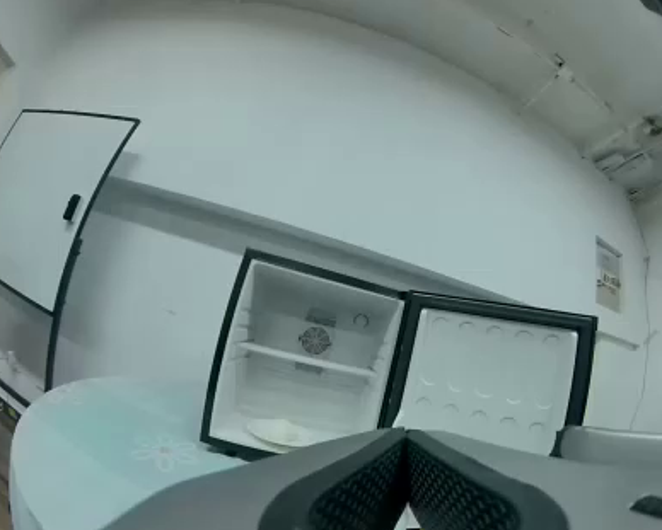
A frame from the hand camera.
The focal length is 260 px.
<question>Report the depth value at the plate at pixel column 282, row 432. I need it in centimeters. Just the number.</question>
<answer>55.9</answer>
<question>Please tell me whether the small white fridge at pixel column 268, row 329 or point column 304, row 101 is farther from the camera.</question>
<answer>point column 304, row 101</answer>
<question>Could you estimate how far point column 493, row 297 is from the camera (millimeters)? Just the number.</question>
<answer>1159</answer>
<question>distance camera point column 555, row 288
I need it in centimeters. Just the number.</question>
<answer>117.4</answer>
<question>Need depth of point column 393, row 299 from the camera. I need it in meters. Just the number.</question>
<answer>0.600</answer>
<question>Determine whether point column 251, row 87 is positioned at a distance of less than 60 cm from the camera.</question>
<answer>Nope.</answer>
